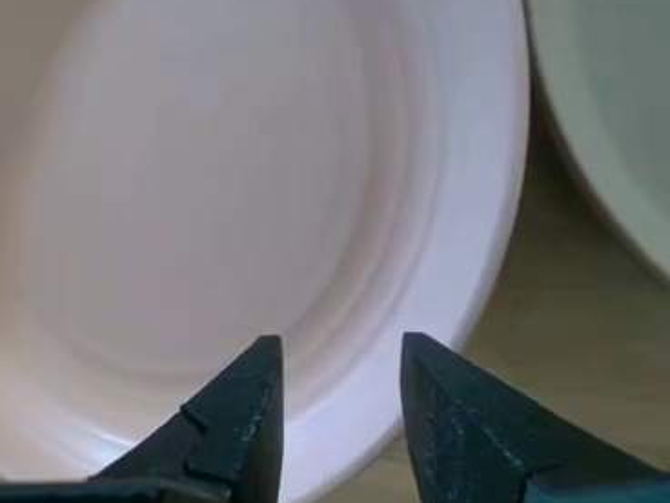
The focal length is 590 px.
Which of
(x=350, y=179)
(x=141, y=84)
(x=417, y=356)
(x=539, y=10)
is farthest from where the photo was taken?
(x=141, y=84)

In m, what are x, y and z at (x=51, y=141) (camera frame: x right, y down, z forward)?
(-0.093, -0.036, 0.187)

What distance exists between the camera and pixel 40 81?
188 millimetres

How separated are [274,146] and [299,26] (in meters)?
0.035

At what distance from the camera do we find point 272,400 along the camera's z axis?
3.16 inches

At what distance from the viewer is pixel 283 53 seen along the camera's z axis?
0.563 ft

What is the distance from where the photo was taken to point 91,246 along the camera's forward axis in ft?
0.597

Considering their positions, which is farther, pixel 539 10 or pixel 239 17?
pixel 239 17

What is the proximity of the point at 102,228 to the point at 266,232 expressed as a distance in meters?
0.055

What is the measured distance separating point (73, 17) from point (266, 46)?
69 millimetres

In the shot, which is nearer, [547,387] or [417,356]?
[417,356]

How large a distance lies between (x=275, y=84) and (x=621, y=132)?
0.300 ft

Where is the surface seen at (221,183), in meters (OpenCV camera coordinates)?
(-0.035, -0.020, 0.176)

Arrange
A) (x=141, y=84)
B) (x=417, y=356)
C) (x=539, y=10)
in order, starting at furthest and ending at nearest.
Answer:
(x=141, y=84) → (x=539, y=10) → (x=417, y=356)

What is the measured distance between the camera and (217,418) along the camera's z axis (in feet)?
0.233

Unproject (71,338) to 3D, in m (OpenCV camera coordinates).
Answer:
(-0.082, 0.027, 0.177)

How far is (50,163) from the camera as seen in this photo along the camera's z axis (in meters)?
0.186

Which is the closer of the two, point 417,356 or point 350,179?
point 417,356

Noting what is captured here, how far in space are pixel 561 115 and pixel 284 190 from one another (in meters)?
0.074

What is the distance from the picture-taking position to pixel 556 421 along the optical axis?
2.90 inches

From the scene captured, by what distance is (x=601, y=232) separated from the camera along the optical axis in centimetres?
16.9

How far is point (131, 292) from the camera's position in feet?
0.584

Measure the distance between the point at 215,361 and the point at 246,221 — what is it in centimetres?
4.2
